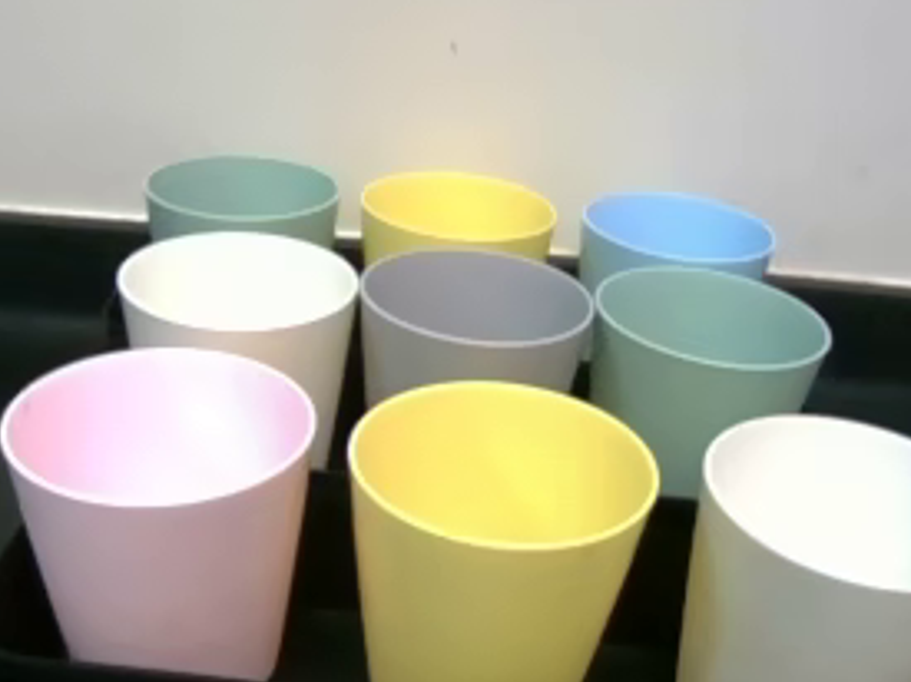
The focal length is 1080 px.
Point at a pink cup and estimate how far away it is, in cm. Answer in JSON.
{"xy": [160, 432], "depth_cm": 29.5}
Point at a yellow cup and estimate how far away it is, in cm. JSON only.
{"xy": [505, 475], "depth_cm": 29.9}
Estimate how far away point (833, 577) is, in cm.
22.4
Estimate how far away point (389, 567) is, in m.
0.25
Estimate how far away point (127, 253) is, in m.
0.48
